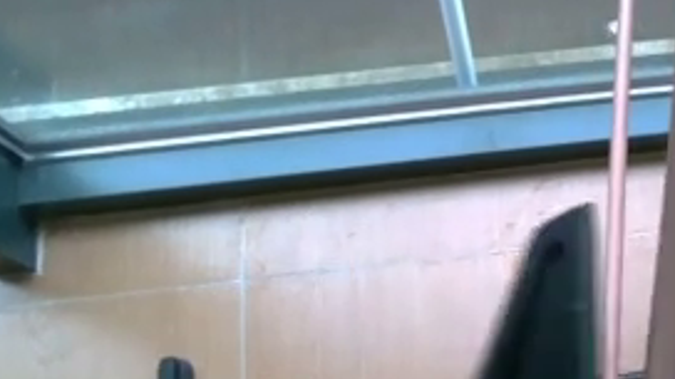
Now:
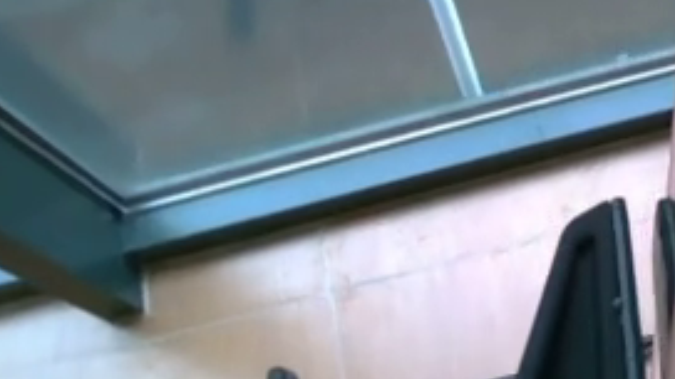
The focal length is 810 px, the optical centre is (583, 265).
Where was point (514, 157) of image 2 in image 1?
[464, 162]
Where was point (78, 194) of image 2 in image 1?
out of view
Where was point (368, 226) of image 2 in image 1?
[295, 213]
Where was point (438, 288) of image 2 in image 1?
[360, 293]
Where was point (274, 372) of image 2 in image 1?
[167, 362]
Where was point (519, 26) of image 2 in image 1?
[484, 28]
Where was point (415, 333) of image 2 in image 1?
[328, 339]
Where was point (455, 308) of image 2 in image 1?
[375, 318]
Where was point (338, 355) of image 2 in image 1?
[242, 351]
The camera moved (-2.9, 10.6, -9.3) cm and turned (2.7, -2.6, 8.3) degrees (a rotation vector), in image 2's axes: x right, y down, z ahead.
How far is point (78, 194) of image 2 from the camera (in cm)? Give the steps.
In image 1: out of view, so can't triangulate
Depth ≈ 118.9 cm
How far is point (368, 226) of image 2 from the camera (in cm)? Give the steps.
In image 1: (295, 213)
Lens distortion: small
Corrected for the turn = (295, 213) rotated by (-2.7, 2.6, -8.3) degrees = (334, 290)
Shift in y = 290 − 226 = 64 px
Pixels from centre = 290 − 265 = 25 px
Depth = (focal length × move down − pixels from centre × move ahead) ÷ shift = (810 × 10.6 − 25 × (-9.3)) ÷ 64 = (8586 − (-232.5)) ÷ 64 = 8818.5 ÷ 64 = 137.8 cm
